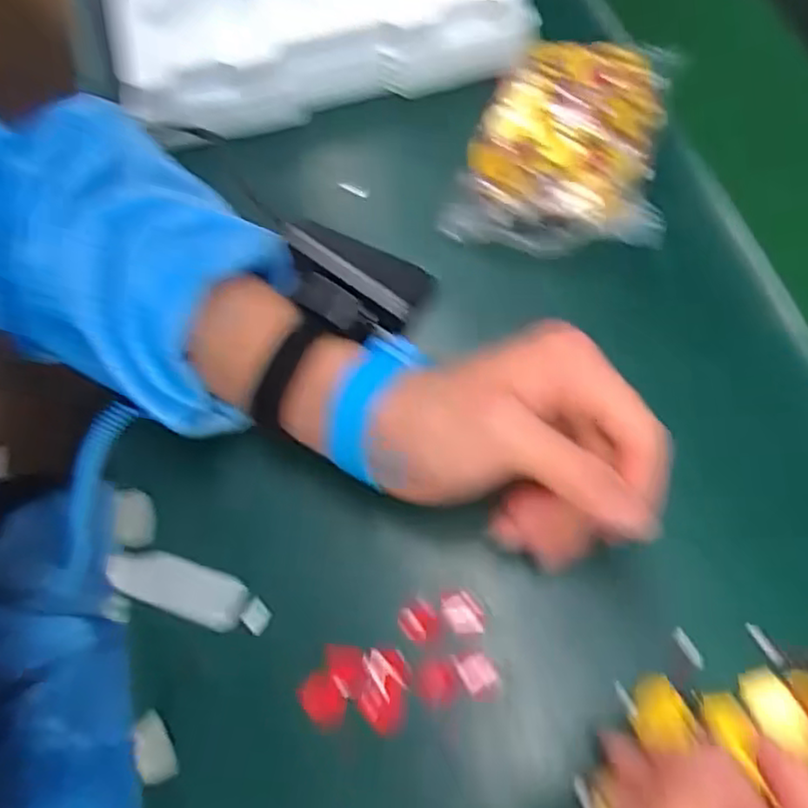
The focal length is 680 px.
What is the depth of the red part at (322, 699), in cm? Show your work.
Edge pixels: (323, 670), (323, 728)
Physical size ≈ 2.5 cm
Size in the image = 728 − 670 = 58 px
Depth = focal length × physical size / size in the image = 680 × 2.5 / 58 = 29.3 cm
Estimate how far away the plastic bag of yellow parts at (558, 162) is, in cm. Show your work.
Edge pixels: (439, 220), (662, 220)
Physical size ≈ 13.3 cm
Size in the image = 662 − 439 = 223 px
Depth = focal length × physical size / size in the image = 680 × 13.3 / 223 = 40.6 cm
